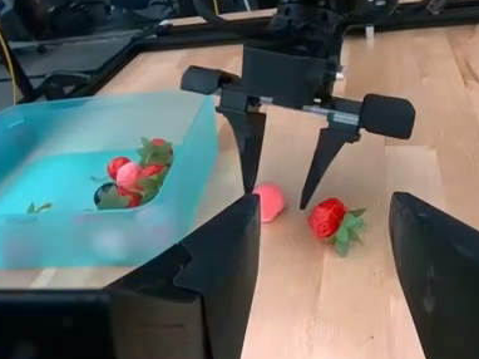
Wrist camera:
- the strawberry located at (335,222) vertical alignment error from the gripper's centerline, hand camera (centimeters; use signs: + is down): +10.4
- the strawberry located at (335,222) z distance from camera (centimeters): 30.5
